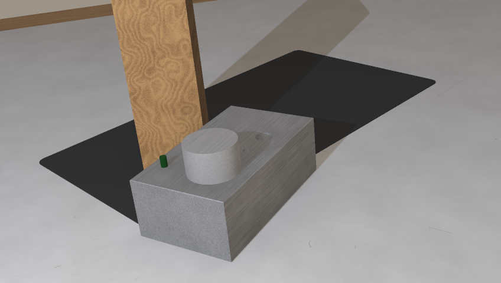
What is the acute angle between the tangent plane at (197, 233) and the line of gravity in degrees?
0
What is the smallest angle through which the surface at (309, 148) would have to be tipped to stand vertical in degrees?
0
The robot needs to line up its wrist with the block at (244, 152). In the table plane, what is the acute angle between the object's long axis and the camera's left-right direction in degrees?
60
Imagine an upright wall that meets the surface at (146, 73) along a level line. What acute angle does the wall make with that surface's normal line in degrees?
90
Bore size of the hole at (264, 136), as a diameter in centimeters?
1.4
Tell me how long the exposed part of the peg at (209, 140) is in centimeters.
2.4
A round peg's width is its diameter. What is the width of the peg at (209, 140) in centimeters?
4.1
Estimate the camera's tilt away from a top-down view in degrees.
63
